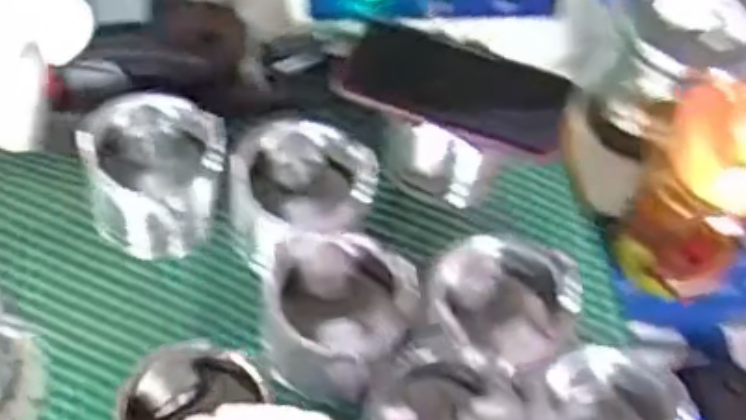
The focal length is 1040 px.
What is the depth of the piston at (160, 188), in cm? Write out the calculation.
Edge pixels: (153, 93), (153, 263)
True size ≈ 12.3 cm
Apparent size = 263 - 93 = 170 px
Distance = focal length × true size / apparent size = 1040 × 12.3 / 170 = 75.2 cm
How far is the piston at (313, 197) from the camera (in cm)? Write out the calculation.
Edge pixels: (263, 122), (263, 274)
True size ≈ 10.8 cm
Apparent size = 274 - 122 = 152 px
Distance = focal length × true size / apparent size = 1040 × 10.8 / 152 = 73.9 cm
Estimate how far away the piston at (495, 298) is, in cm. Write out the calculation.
Edge pixels: (428, 305), (582, 305)
True size ≈ 10.4 cm
Apparent size = 582 - 428 = 154 px
Distance = focal length × true size / apparent size = 1040 × 10.4 / 154 = 70.2 cm
